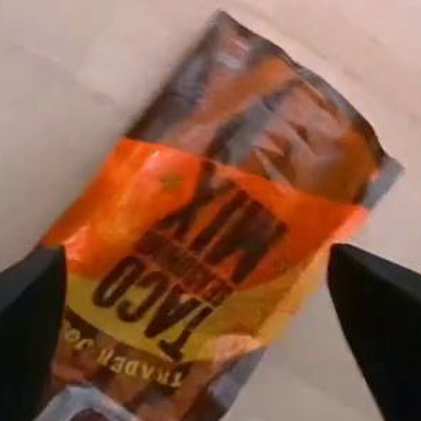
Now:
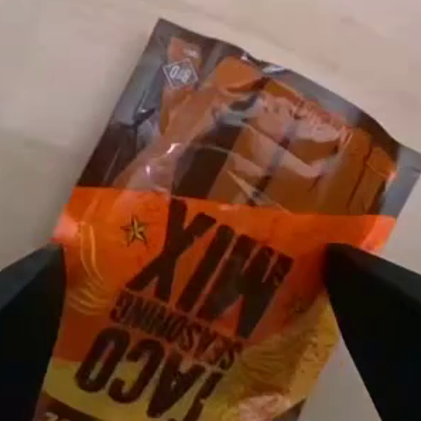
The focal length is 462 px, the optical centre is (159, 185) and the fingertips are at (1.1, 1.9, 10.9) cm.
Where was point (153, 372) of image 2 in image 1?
[156, 299]
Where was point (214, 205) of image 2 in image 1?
[237, 173]
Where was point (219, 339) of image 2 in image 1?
[216, 281]
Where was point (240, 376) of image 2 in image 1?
[225, 315]
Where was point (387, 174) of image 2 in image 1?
[371, 174]
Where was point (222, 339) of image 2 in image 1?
[219, 281]
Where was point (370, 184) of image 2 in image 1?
[356, 179]
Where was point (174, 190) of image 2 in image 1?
[207, 154]
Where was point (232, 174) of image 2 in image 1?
[257, 150]
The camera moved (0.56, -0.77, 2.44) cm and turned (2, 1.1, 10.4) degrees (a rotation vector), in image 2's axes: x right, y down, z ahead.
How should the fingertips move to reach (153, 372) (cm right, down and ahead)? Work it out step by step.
Match in image 1: (156, 299)
Lens distortion: small
Corrected for the turn = (156, 299) rotated by (-2, -1.1, -10.4) degrees = (169, 316)
Parallax in y = 316 - 372 = -56 px
Pixels from centre = 316 - 185 = 131 px
Depth = (focal length * move down - pixels from centre * move ahead) / parallax = (462 * (-0.77) - 131 * 2.44) / (-56) = (-355.74 - 319.64) / (-56) = -675.38 / (-56) = 12.1 cm
Right of the camera = (x - centre x) * depth / focal length = (153 - 159) * 12.1 / 462 = -0.2 cm
Down from the camera = (y - centre y) * depth / focal length = (372 - 185) * 12.1 / 462 = 4.9 cm
Offset = (right, down, depth) - fingertips = (-0.2, 4.9, 12.1) - (1.1, 1.9, 10.9) = (-1.3, 3.0, 1.2) cm
Between the fingers? no
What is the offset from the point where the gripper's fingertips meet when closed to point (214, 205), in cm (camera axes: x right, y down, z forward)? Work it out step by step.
Match in image 1: (237, 173)
Lens distortion: small
Corrected for the turn = (237, 173) rotated by (-2, -1.1, -10.4) degrees = (226, 176)
Parallax in y = 176 - 205 = -29 px
Pixels from centre = 176 - 185 = -9 px
Depth = (focal length * move down - pixels from centre * move ahead) / parallax = (462 * (-0.77) - (-9) * 2.44) / (-29) = (-355.74 - (-21.96)) / (-29) = -333.78 / (-29) = 11.5 cm
Right of the camera = (x - centre x) * depth / focal length = (214 - 159) * 11.5 / 462 = 1.4 cm
Down from the camera = (y - centre y) * depth / focal length = (205 - 185) * 11.5 / 462 = 0.5 cm
Offset = (right, down, depth) - fingertips = (1.4, 0.5, 11.5) - (1.1, 1.9, 10.9) = (0.3, -1.4, 0.6) cm
Between the fingers? maybe
